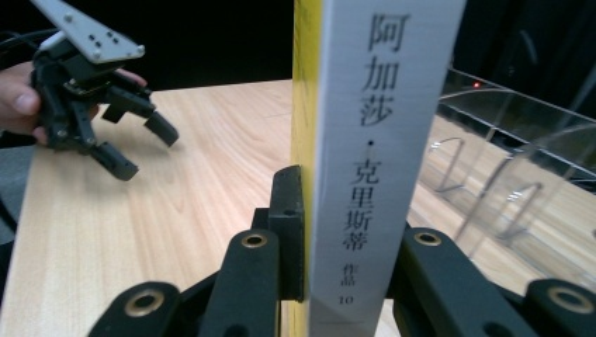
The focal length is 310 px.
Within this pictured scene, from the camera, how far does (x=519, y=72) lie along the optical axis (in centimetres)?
138.6

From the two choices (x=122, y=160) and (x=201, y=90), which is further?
(x=201, y=90)

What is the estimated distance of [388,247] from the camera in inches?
2.56

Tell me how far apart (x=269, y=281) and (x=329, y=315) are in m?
0.026

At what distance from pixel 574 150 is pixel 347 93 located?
0.336 meters

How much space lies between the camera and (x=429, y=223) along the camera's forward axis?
0.312 meters

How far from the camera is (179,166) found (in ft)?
1.158

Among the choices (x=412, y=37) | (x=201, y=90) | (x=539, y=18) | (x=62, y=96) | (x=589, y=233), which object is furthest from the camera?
(x=539, y=18)

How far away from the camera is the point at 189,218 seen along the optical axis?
28.7cm

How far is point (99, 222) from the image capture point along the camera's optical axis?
0.888ft

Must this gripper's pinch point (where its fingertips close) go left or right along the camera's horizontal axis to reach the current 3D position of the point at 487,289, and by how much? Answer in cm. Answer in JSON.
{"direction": "right", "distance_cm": 2.6}

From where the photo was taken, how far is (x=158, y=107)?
1.563ft

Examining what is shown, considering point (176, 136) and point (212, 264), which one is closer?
point (212, 264)

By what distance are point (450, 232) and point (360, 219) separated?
0.944 ft

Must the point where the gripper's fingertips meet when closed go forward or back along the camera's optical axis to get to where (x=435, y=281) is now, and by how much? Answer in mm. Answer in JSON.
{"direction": "back", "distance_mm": 55}

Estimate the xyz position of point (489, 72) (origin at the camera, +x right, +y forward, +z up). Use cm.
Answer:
(93.3, 147.1, 46.6)

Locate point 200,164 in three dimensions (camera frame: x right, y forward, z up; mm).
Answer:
(-115, 360, 4)

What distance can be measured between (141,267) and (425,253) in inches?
9.25

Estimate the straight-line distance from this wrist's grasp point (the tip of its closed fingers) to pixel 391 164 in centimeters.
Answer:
5.8

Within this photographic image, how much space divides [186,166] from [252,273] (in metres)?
0.318

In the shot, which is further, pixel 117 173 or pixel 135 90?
pixel 135 90

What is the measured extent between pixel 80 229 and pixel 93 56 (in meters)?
0.153

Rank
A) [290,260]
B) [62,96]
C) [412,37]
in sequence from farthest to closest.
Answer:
[62,96] → [290,260] → [412,37]

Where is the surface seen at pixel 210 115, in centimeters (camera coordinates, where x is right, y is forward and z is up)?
(-13.4, 47.0, 8.1)

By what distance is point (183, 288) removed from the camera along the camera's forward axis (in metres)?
0.226

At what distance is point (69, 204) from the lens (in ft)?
0.938

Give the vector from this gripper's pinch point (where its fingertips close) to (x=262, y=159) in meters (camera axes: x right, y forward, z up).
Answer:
(-0.053, 0.270, 0.018)
